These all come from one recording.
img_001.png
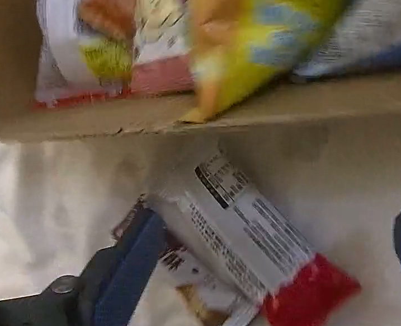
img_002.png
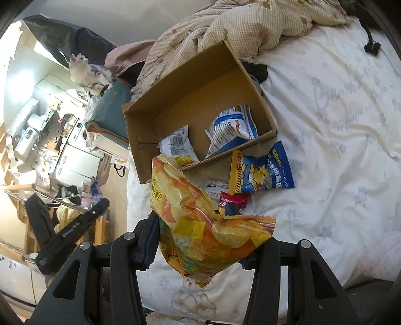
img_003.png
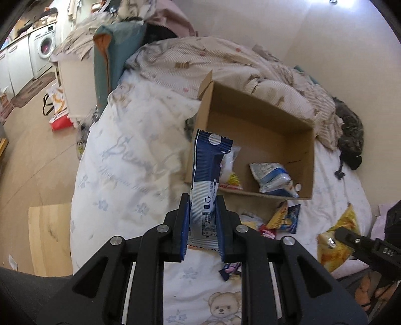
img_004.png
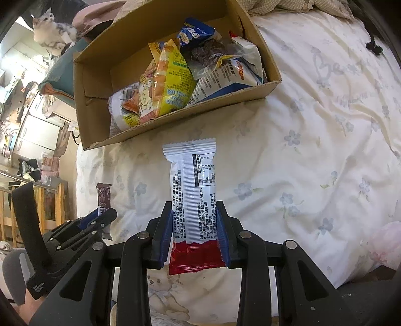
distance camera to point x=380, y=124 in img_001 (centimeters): 13.5
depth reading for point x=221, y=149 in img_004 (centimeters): 19.8
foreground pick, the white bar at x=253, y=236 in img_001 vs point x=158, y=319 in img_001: white bar at x=253, y=236 in img_001
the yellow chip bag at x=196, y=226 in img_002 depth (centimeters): 7.6
